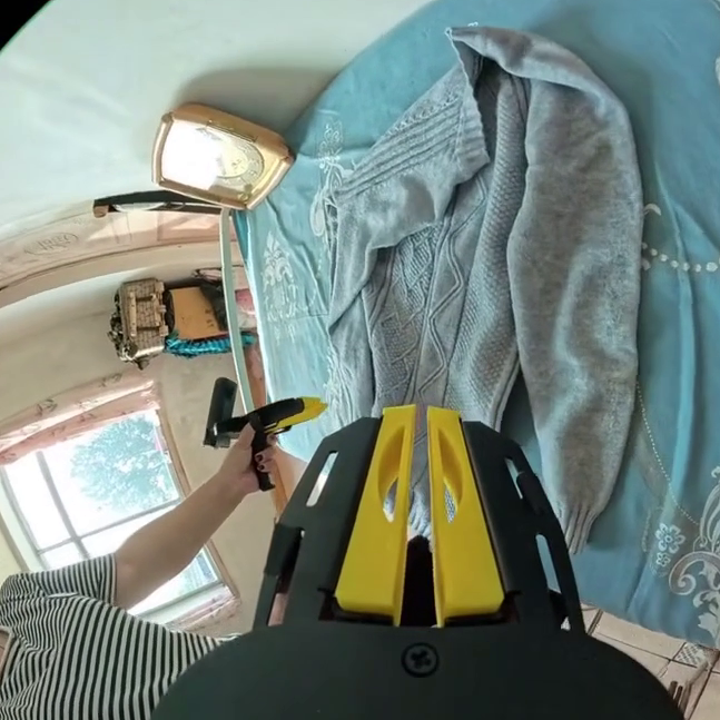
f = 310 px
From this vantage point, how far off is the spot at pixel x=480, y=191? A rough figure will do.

21 inches.

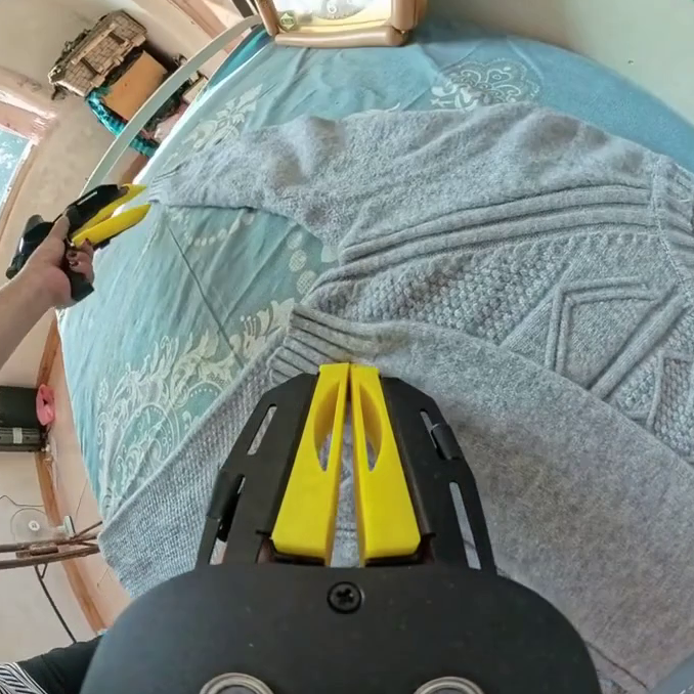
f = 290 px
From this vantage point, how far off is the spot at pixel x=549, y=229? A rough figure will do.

8 inches.

